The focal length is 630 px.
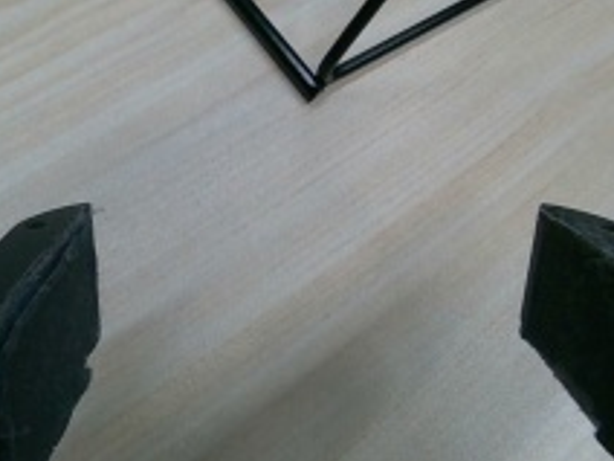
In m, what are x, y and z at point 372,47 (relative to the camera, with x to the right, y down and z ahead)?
(0.016, -0.047, 0.160)

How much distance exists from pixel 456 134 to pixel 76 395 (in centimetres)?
11.0

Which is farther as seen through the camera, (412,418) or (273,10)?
(273,10)

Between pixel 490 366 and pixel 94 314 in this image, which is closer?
pixel 94 314

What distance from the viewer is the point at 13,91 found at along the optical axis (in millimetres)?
137

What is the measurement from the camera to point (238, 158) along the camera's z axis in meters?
0.14

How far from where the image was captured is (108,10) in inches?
5.90

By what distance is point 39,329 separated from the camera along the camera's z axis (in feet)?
0.24

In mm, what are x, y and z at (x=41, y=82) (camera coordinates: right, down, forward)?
(-61, -34, 139)

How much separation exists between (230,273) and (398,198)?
4.3cm

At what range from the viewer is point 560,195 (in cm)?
15.8

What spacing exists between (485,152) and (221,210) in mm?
67

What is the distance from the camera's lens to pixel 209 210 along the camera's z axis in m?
0.14

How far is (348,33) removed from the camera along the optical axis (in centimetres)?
14.2

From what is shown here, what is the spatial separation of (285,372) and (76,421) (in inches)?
1.61

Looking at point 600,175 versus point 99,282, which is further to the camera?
point 600,175

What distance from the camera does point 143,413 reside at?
0.390ft

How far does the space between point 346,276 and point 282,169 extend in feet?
0.09

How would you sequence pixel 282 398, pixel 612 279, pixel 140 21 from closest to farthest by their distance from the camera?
pixel 612 279 < pixel 282 398 < pixel 140 21

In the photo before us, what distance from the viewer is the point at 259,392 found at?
12.5 cm

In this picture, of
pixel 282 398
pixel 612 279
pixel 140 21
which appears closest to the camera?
pixel 612 279

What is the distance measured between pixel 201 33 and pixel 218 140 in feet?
0.10

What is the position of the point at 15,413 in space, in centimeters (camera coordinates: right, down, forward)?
(-3.2, 2.0, 6.7)
